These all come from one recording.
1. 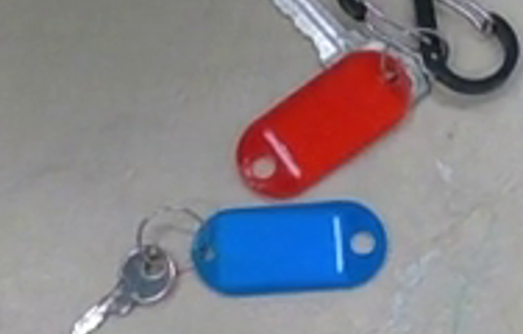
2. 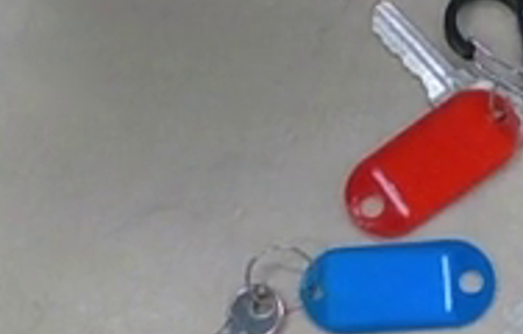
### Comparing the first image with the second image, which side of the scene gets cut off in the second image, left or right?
right

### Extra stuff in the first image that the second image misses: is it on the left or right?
right

